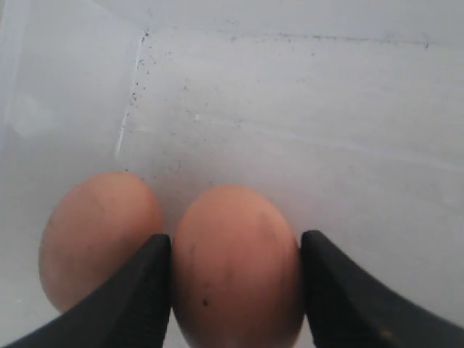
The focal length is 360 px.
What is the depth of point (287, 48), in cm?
13.6
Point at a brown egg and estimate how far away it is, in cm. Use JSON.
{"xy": [235, 275], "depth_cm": 9.3}
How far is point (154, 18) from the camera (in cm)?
15.9
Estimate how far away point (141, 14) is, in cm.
16.0
